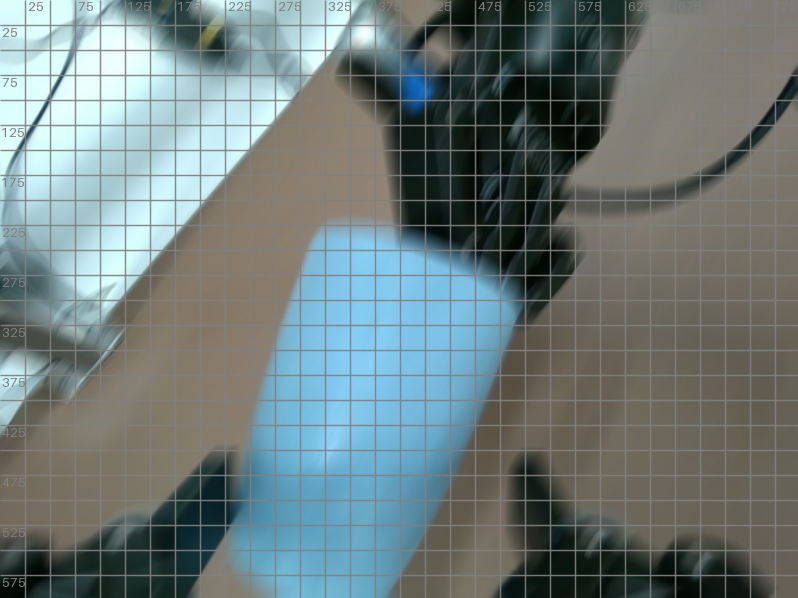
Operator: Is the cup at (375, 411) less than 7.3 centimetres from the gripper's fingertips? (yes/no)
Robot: Yes
